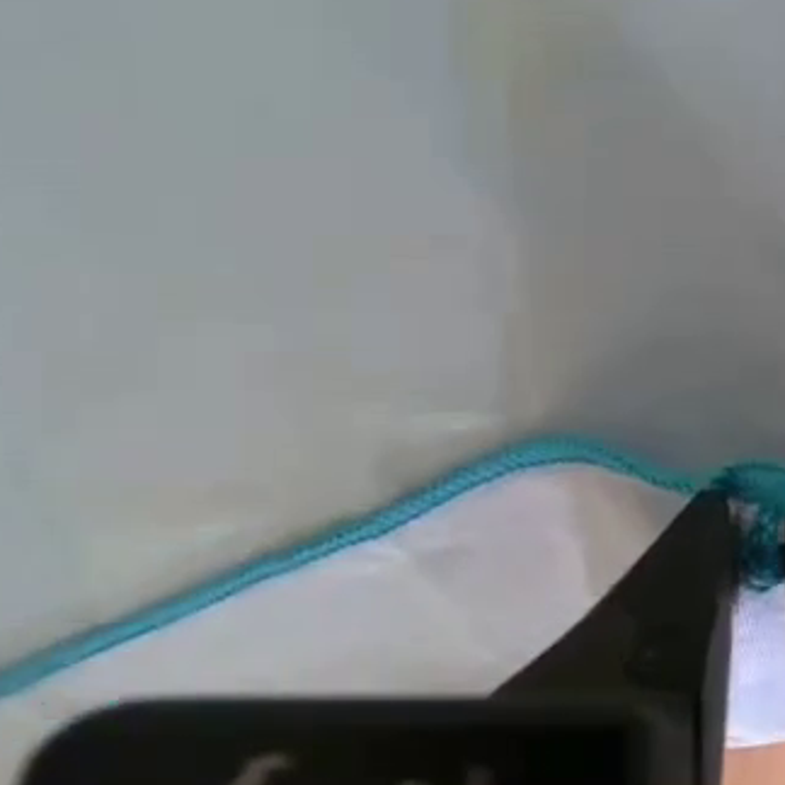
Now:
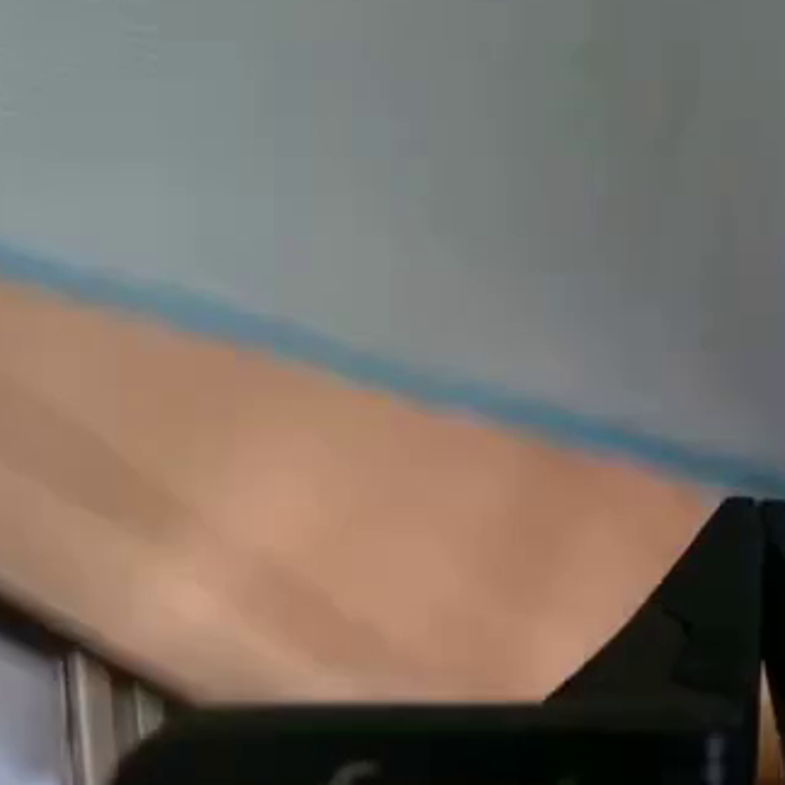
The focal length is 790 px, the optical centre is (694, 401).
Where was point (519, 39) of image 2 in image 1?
out of view
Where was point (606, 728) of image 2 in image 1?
on the gripper
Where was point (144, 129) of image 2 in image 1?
out of view
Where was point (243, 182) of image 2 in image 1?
out of view
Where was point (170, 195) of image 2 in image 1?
out of view
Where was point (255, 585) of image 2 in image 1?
out of view
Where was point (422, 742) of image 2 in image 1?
on the gripper
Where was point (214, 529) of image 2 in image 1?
out of view
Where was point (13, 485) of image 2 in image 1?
out of view
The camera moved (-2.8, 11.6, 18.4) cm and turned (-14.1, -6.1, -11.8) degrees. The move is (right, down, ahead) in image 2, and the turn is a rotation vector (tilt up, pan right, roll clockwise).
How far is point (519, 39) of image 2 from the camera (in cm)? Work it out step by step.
Same point in image 1: out of view, so can't triangulate
Depth by eye ≈ 7.8 cm
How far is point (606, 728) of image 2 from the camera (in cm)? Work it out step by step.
Same point in image 1: it moves with the camera, so can't triangulate
Depth by eye ≈ 3.4 cm
